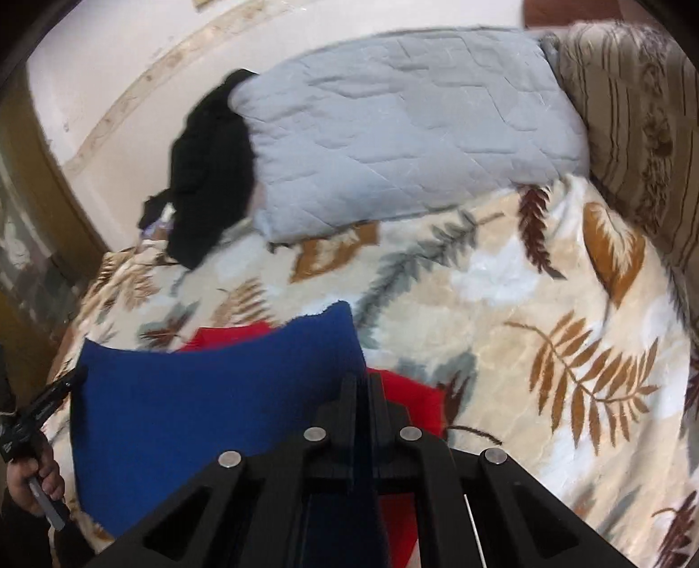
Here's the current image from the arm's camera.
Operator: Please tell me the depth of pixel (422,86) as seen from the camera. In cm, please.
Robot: Approx. 32.3 cm.
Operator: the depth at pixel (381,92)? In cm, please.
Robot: Approx. 33.6 cm.
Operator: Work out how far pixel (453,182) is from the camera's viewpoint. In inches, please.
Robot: Approx. 12.9 in.
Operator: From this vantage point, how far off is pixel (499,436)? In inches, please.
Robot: Approx. 6.2 in.
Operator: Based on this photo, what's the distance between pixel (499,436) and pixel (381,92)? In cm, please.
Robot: Approx. 44.0 cm.
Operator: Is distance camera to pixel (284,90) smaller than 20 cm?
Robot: No.
